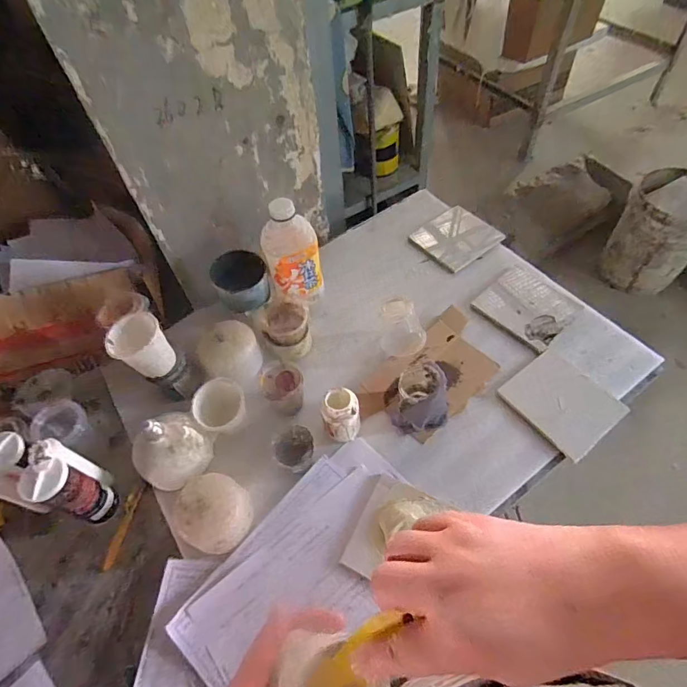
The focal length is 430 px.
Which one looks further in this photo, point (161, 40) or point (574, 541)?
point (161, 40)

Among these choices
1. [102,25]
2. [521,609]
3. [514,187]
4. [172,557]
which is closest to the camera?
[521,609]

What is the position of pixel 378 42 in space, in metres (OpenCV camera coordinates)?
(0.104, -0.888, 1.274)

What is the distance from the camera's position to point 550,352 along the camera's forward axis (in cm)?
73.2

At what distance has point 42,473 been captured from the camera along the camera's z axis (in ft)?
1.737

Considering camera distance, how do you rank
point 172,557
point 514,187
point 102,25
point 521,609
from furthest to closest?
point 514,187
point 172,557
point 102,25
point 521,609

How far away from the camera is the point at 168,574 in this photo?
581mm

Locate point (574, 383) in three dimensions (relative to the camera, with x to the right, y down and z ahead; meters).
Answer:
(0.372, 0.064, 0.695)

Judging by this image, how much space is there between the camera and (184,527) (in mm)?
566

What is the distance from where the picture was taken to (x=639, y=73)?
151.8 cm

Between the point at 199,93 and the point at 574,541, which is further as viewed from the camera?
the point at 199,93

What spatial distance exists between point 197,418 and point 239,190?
40.5 centimetres

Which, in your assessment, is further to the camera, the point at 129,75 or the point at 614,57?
the point at 614,57

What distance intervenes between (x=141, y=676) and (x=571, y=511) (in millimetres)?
996

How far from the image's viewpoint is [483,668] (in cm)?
21.6

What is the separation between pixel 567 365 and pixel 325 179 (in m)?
0.583

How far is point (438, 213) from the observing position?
932 millimetres

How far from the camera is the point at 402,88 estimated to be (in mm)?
1333

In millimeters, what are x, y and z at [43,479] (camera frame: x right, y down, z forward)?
(-367, 166, 529)

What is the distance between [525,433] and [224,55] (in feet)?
2.305

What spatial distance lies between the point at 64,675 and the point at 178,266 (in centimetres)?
61.8

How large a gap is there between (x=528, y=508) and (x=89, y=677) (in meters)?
0.955

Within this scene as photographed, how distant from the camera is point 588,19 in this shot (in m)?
1.513
